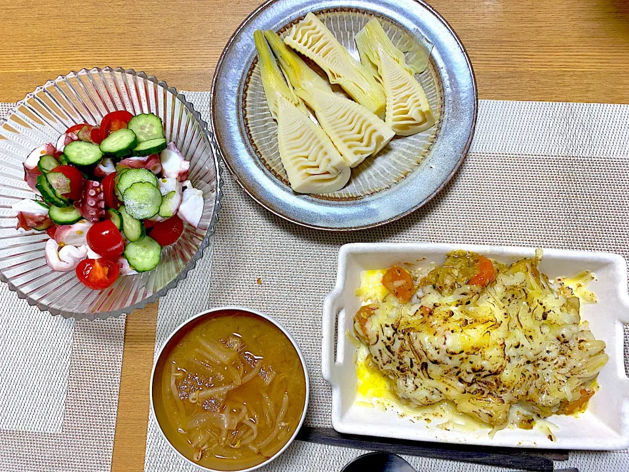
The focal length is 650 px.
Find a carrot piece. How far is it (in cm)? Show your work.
Position in the image: (399, 283)
Edges: (389, 269), (409, 299)
Size in pixels = √((409 - 389)² + (299 - 269)²) = 36 px
Physical size ≈ 2.8 cm
Distance = focal length · physical size / size in pixels = 650 · 2.8 / 36 = 50.6 cm
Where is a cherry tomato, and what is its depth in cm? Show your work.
Position in the image: (97, 273)
Edges: (76, 273), (119, 273)
Size in pixels = 119 - 76 = 43 px
Physical size ≈ 3.1 cm
Distance = focal length · physical size / size in pixels = 650 · 3.1 / 43 = 46.9 cm
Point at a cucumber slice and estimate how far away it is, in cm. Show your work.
Position in the image: (134, 178)
Edges: (116, 184), (154, 175)
Size in pixels = √((154 - 116)² + (184 - 175)²) = 39 px
Physical size ≈ 2.8 cm
Distance = focal length · physical size / size in pixels = 650 · 2.8 / 39 = 46.7 cm
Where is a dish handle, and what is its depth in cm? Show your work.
Position in the image: (329, 334)
Edges: (327, 381), (333, 291)
Size in pixels = √((333 - 327)² + (381 - 291)²) = 90 px
Physical size ≈ 6.5 cm
Distance = focal length · physical size / size in pixels = 650 · 6.5 / 90 = 46.9 cm
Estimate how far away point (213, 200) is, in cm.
48.6
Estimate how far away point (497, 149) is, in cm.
54.4
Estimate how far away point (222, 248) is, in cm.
54.4
